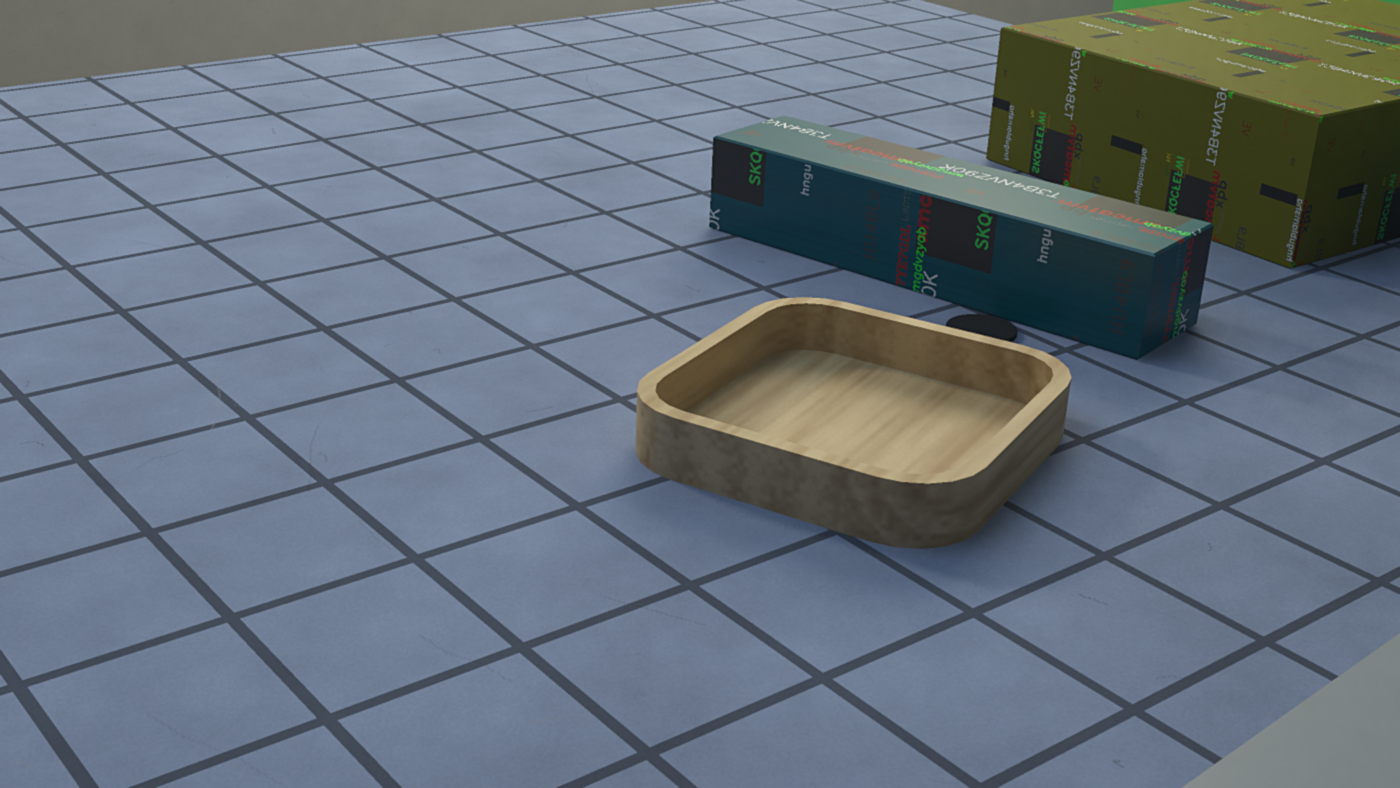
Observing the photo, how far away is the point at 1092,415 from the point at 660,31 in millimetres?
528

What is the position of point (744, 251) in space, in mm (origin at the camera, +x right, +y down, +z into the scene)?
(17, -54, 652)

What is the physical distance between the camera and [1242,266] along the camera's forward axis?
0.659 meters

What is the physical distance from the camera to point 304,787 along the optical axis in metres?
0.348

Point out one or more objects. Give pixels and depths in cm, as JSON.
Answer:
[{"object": "coin", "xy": [984, 326], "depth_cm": 58.6}, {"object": "tray", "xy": [857, 413], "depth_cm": 51.5}]

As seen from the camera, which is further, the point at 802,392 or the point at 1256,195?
the point at 1256,195

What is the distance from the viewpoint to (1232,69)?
694 millimetres

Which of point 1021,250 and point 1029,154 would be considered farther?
point 1029,154

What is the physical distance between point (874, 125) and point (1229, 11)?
0.173 m

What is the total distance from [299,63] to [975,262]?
0.438 meters

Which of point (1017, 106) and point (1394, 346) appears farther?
point (1017, 106)

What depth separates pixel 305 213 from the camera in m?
0.672

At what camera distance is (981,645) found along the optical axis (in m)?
0.406

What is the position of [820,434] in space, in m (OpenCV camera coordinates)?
(0.035, 0.012, 0.501)

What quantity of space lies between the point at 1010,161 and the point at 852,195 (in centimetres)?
16.6

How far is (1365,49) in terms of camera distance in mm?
738

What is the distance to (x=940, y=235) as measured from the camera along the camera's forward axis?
0.604 m

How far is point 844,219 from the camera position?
630 mm
